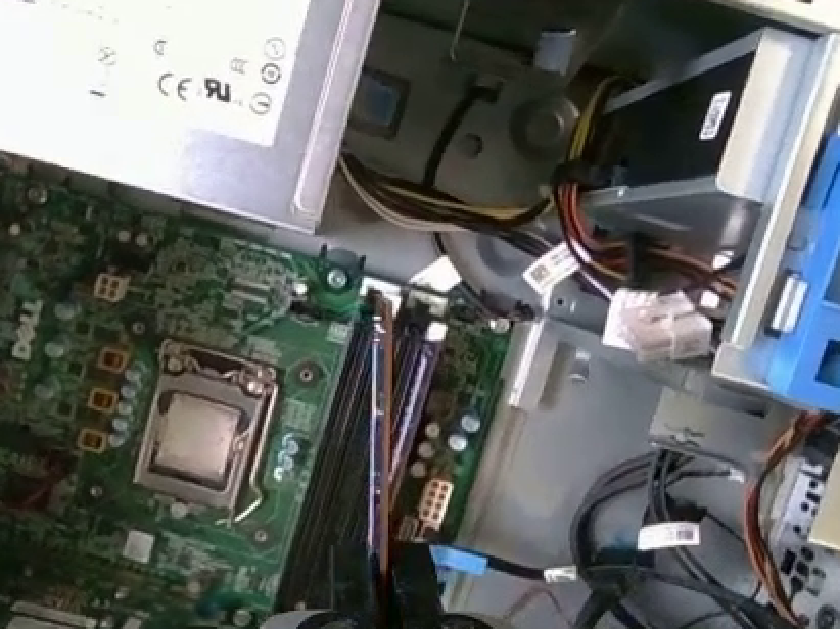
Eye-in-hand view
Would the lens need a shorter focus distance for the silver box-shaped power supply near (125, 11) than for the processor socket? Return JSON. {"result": "yes"}
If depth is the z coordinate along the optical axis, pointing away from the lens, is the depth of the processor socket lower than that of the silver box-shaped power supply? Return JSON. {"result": "no"}
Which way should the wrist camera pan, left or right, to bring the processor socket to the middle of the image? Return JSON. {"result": "left"}
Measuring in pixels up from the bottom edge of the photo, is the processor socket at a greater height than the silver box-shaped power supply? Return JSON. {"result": "no"}
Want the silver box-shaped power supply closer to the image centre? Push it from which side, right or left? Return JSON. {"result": "left"}
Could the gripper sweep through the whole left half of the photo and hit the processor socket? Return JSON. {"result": "yes"}
